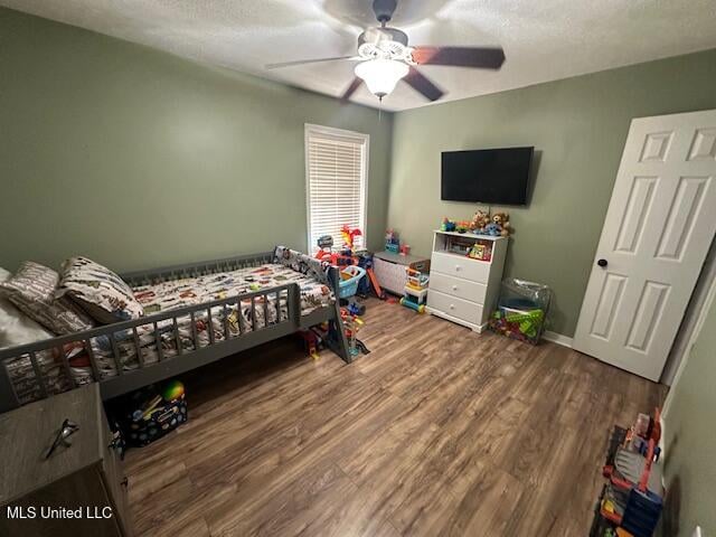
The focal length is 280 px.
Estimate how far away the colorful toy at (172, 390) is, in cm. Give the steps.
Edges: (162, 392), (185, 392)
Real size ≈ 14.2 cm
Size in pixels = 185 − 162 = 23 px
Distance from the camera = focal length × real size ÷ size in pixels = 280 × 14.2 ÷ 23 = 172.9 cm
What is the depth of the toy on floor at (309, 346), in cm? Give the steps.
Edges: (304, 330), (317, 358)
Real size ≈ 28.2 cm
Size in pixels = √((317 − 304)² + (358 − 330)²) = 31 px
Distance from the camera = focal length × real size ÷ size in pixels = 280 × 28.2 ÷ 31 = 254.7 cm
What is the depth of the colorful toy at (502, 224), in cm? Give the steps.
Edges: (502, 211), (502, 236)
Real size ≈ 25.9 cm
Size in pixels = 236 − 211 = 25 px
Distance from the camera = focal length × real size ÷ size in pixels = 280 × 25.9 ÷ 25 = 290.1 cm
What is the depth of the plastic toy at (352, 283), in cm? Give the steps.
Edges: (350, 265), (350, 297)
Real size ≈ 34.6 cm
Size in pixels = 297 − 265 = 32 px
Distance from the camera = focal length × real size ÷ size in pixels = 280 × 34.6 ÷ 32 = 302.8 cm
